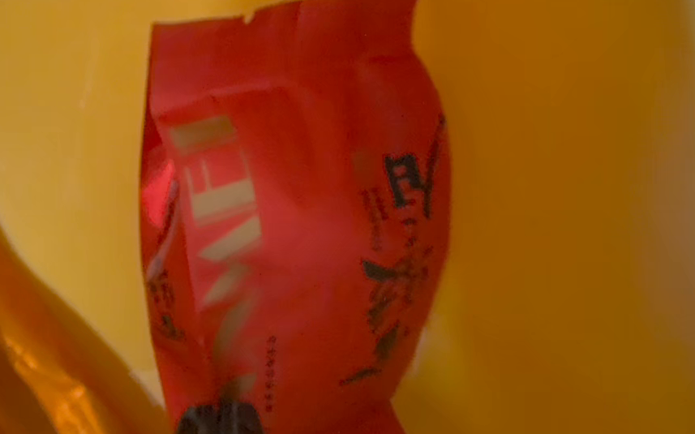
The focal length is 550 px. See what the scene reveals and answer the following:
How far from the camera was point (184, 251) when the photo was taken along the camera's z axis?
3.62 inches

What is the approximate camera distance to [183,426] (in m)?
0.09

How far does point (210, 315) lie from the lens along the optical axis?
9.5 centimetres

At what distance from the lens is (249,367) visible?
0.10m

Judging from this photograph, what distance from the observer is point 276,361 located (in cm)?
10.4

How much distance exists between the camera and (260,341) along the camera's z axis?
10.1 centimetres

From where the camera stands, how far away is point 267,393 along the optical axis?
10.5cm

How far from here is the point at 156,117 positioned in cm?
8.8

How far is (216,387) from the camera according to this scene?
0.10 meters
